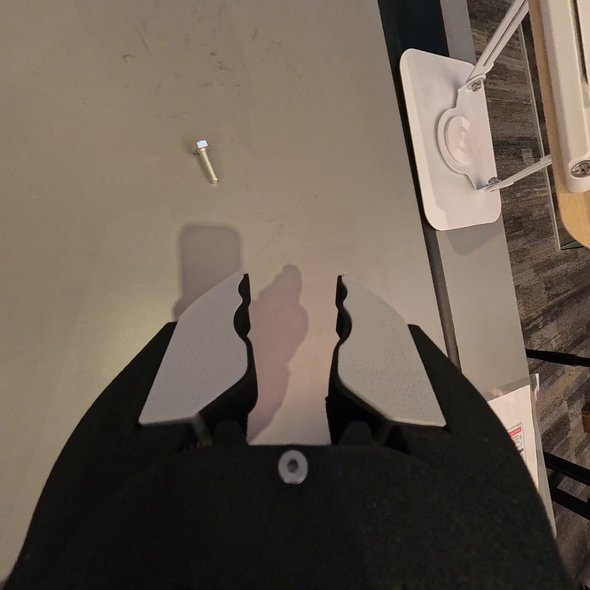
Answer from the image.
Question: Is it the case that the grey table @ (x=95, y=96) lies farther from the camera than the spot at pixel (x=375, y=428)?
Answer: Yes.

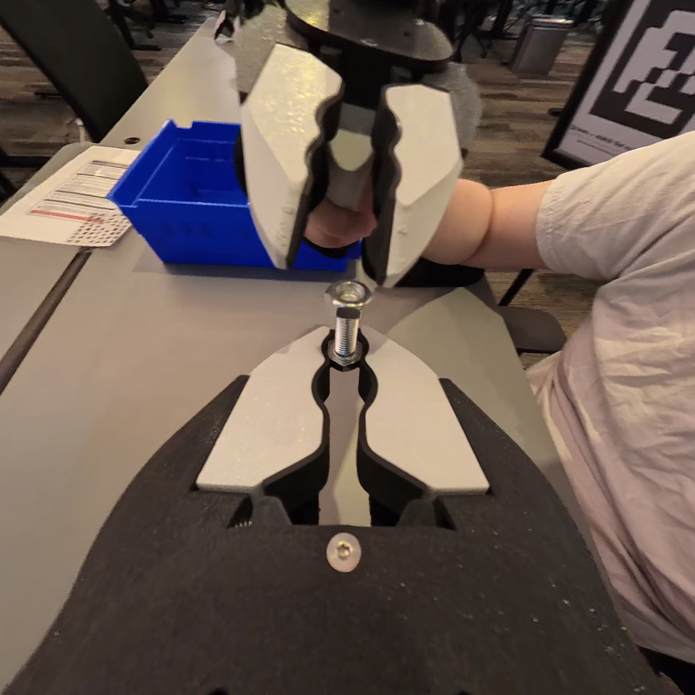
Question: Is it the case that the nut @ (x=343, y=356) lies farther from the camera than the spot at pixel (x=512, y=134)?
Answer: No.

